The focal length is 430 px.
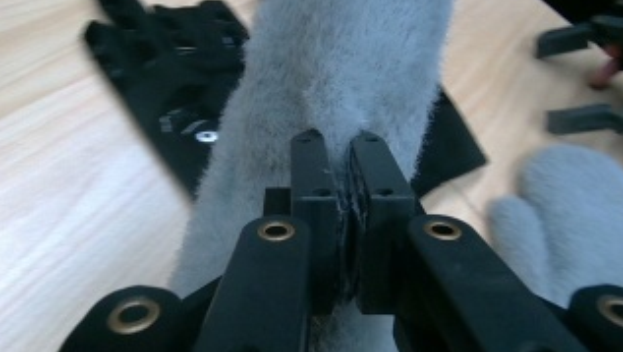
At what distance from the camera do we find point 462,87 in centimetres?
33.4

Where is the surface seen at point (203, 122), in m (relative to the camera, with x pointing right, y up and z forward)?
(-0.059, 0.029, 0.231)

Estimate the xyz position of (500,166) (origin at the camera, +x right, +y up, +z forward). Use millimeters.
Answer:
(135, 7, 306)

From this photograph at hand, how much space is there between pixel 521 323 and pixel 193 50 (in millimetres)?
243

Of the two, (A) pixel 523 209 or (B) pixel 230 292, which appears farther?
(A) pixel 523 209

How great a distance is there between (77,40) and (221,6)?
9.1 cm

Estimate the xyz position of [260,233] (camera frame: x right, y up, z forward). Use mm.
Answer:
(-9, -10, 76)

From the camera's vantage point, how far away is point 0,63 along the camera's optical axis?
0.231 metres

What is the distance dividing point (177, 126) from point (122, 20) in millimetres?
83

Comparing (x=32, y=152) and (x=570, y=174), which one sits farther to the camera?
(x=570, y=174)

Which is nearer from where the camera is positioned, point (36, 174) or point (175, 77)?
point (36, 174)

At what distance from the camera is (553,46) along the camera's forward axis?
1.176 feet

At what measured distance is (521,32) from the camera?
1.298 ft

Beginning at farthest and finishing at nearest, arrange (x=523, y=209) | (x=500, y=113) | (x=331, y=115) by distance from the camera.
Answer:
(x=500, y=113) > (x=523, y=209) > (x=331, y=115)

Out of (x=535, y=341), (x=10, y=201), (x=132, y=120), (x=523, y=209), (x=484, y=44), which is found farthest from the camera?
(x=484, y=44)

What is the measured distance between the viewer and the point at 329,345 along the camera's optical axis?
0.099m

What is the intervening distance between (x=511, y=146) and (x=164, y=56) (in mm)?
251

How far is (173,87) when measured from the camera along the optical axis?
0.236m

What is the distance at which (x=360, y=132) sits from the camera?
123 mm

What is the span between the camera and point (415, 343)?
0.076m

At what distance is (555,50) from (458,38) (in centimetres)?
8.1

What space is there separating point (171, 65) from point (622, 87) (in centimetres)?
39.4

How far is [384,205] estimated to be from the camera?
0.272 ft
